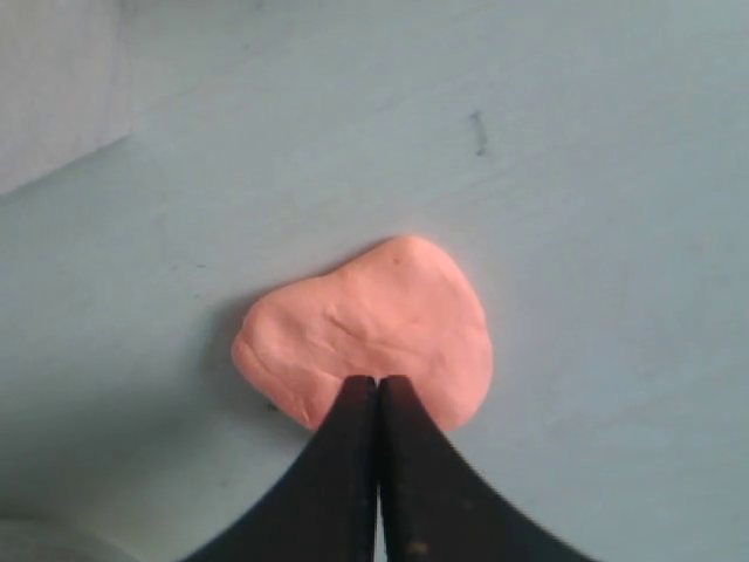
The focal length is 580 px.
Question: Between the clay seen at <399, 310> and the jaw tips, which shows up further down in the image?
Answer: In the image, the jaw tips appear further down.

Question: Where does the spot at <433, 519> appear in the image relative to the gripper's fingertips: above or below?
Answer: The spot at <433, 519> appears below the gripper's fingertips in the image.

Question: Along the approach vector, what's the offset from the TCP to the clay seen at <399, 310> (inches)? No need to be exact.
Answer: Roughly 1 inch ahead of the tips.

